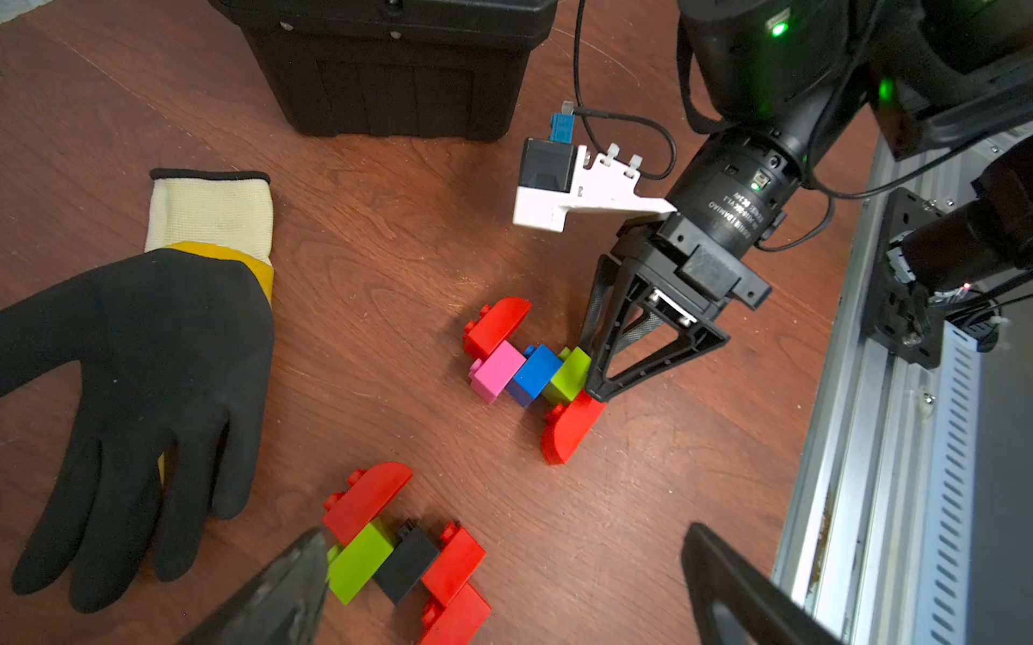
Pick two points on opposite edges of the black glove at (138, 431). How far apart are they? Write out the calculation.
Actual span ≈ 16.2 cm
Edges: (133, 257), (142, 557)
Span in pixels = √((142 - 133)² + (557 - 257)²) = 300 px
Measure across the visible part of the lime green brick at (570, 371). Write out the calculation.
Actual span ≈ 3.9 cm
Edges: (556, 405), (580, 349)
Span in pixels = √((580 - 556)² + (405 - 349)²) = 61 px
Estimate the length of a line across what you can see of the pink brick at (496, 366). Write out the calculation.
Actual span ≈ 3.8 cm
Edges: (475, 391), (514, 347)
Span in pixels = √((514 - 475)² + (391 - 347)²) = 59 px
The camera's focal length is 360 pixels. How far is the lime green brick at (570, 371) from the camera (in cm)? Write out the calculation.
Depth = focal length · actual span / span in pixels = 360 · 3.9 / 61 = 23.0 cm
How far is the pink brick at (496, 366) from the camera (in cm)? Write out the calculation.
Depth = focal length · actual span / span in pixels = 360 · 3.8 / 59 = 23.2 cm
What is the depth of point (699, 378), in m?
0.291
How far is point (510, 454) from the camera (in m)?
0.248
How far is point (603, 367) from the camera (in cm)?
22.7
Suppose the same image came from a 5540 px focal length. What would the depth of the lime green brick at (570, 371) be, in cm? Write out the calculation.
Depth = focal length · actual span / span in pixels = 5540 · 3.9 / 61 = 354.2 cm
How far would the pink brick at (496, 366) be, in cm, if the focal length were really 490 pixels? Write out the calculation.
Depth = focal length · actual span / span in pixels = 490 · 3.8 / 59 = 31.6 cm
